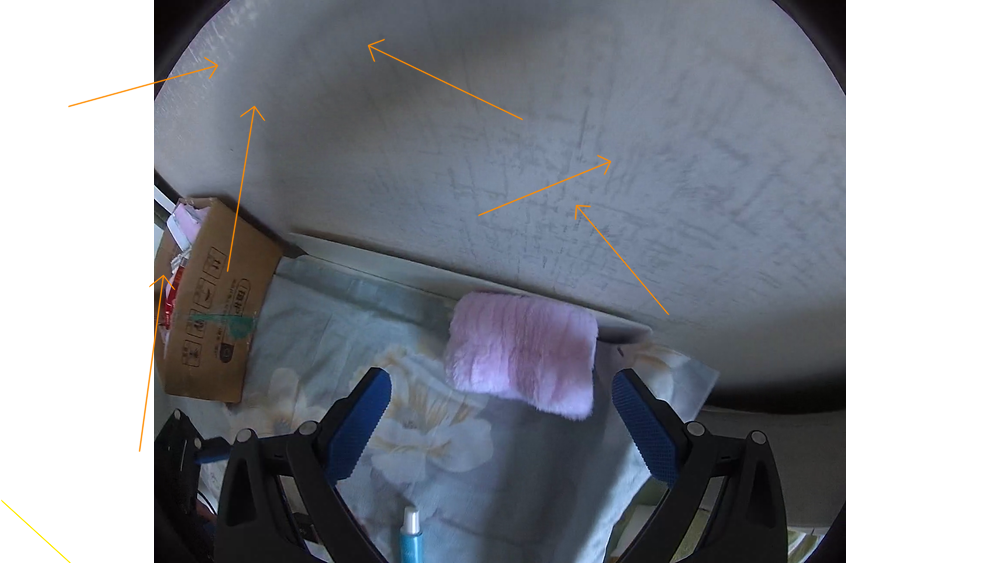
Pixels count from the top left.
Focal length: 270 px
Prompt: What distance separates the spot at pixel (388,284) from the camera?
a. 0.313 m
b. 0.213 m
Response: a. 0.313 m

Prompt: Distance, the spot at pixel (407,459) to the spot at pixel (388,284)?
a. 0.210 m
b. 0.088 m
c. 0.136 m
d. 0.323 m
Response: a. 0.210 m

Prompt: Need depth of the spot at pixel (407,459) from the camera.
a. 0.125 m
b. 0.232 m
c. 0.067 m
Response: b. 0.232 m

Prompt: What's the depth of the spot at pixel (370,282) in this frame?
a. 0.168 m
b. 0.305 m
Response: b. 0.305 m

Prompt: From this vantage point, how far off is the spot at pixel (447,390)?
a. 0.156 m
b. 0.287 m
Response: b. 0.287 m

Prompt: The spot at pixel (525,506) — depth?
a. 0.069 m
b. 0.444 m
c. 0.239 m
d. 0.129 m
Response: c. 0.239 m

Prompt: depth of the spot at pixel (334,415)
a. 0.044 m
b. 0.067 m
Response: b. 0.067 m

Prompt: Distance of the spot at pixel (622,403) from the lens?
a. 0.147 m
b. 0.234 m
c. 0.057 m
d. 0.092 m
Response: d. 0.092 m

